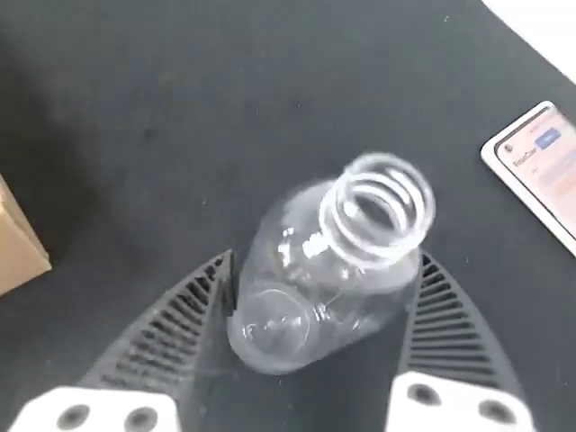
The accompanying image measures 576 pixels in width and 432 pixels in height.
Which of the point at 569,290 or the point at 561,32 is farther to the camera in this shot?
the point at 561,32

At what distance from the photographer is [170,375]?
8.9 centimetres

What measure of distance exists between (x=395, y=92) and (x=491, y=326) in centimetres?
14.0

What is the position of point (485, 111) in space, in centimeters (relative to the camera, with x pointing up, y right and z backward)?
(6.3, 12.8, -25.9)

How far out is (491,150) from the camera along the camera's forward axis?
0.24m

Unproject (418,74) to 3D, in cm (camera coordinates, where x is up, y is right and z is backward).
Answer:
(8.5, 8.5, -25.8)

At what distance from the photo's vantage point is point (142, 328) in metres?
0.10

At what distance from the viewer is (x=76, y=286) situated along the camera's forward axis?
6.38 inches

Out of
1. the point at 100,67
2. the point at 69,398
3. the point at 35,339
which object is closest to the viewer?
the point at 69,398

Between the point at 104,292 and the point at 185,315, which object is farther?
the point at 104,292

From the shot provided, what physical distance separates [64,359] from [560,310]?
0.23 m

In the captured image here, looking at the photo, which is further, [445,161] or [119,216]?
[445,161]

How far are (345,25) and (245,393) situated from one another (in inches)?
8.63

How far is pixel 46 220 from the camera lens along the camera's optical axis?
0.560ft

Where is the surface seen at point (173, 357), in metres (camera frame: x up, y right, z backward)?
(-0.034, -0.025, -0.094)

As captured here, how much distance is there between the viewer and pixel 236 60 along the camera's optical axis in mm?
229

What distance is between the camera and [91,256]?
0.17 meters

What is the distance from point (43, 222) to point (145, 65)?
3.81 inches

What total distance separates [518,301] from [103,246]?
19.7 cm

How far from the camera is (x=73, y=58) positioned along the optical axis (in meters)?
0.21

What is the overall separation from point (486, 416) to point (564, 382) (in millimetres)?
156

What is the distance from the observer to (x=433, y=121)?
0.802 feet

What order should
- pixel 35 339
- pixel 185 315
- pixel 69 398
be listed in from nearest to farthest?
pixel 69 398 < pixel 185 315 < pixel 35 339
